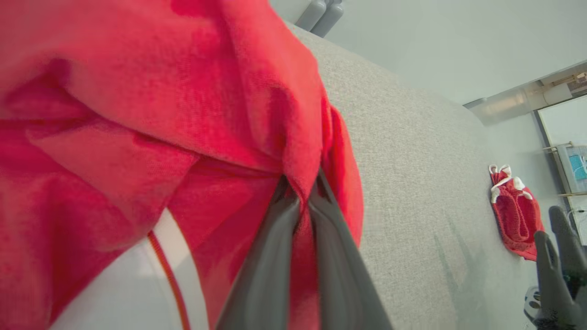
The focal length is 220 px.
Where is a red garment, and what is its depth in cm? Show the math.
Pixel: (514, 203)
Edges: (497, 218), (538, 206)
Span in the image = √((538 − 497)² + (218 − 206)²) = 43 px
Physical span ≈ 6.4 cm
Depth = focal length × physical span / span in the image = 220 × 6.4 / 43 = 32.7 cm
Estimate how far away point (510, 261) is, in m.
0.386
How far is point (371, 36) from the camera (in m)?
0.626
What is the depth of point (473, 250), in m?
0.293
